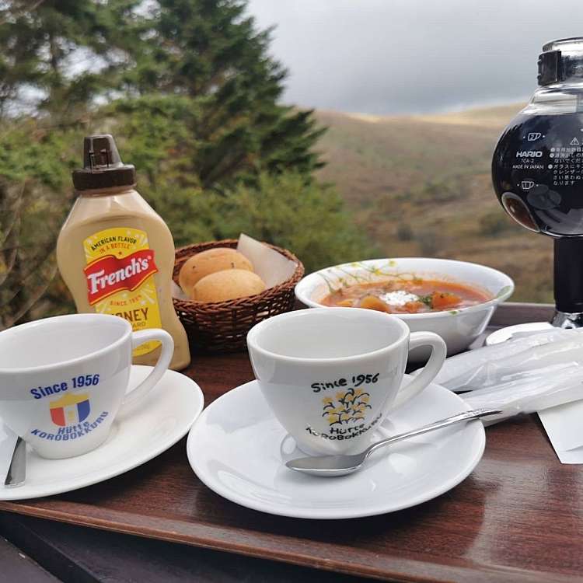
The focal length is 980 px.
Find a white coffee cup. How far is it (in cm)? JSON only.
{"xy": [337, 373], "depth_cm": 50.8}
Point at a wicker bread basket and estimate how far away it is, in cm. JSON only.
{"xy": [230, 312], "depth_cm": 72.2}
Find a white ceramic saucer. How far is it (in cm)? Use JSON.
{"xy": [375, 489], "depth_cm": 51.1}
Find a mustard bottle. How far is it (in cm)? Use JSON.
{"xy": [120, 251], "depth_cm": 68.3}
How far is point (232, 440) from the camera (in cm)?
56.0
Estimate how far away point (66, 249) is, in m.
0.679
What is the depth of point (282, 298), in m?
0.751
